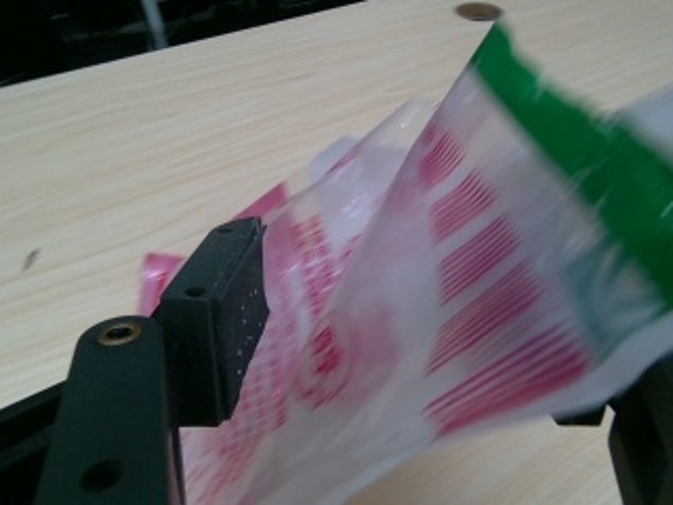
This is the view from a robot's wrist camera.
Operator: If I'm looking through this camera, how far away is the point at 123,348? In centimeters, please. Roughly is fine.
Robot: 7 centimeters, roughly.
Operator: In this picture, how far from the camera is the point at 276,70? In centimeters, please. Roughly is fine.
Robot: Its depth is about 40 centimeters.
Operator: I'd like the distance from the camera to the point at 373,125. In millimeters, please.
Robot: Roughly 337 millimeters.
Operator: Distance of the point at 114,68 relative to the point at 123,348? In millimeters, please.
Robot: I get 412 millimeters.
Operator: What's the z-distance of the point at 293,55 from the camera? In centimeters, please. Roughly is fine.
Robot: It's 41 centimeters away.
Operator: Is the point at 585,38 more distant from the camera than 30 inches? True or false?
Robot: false
